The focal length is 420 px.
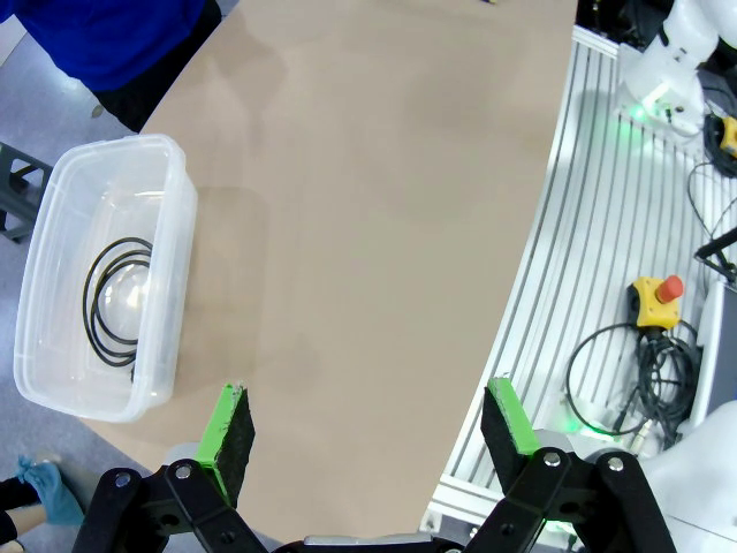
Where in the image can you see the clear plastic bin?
(182, 220)

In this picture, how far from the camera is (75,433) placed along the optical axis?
1.328m

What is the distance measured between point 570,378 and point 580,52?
0.716 metres

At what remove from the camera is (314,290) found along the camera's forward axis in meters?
0.502

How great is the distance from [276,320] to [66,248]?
0.321 m

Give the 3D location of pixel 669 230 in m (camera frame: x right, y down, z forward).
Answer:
(0.588, -0.105, 0.655)

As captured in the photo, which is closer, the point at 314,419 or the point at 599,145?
the point at 314,419

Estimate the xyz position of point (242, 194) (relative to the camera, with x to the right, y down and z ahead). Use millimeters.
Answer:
(-166, -122, 536)

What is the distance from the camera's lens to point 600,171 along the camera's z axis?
0.684 m

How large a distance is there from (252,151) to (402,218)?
231 millimetres

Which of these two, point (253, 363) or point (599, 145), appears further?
point (599, 145)

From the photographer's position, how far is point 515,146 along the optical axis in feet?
1.766

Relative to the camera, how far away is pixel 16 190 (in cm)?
149.1

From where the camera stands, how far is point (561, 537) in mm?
525

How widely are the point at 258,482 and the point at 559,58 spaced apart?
2.549ft

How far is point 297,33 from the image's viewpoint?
60.2cm

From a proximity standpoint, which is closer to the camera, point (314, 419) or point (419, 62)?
point (314, 419)

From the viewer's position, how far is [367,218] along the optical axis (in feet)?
1.707
